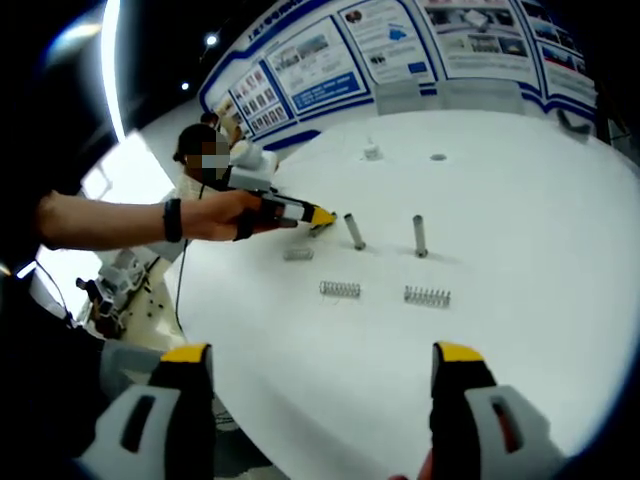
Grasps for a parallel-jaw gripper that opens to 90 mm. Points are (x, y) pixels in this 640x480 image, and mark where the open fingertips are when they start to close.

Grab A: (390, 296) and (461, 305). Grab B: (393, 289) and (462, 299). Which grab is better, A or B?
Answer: B

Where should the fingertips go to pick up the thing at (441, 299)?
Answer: [[397, 290], [458, 300]]

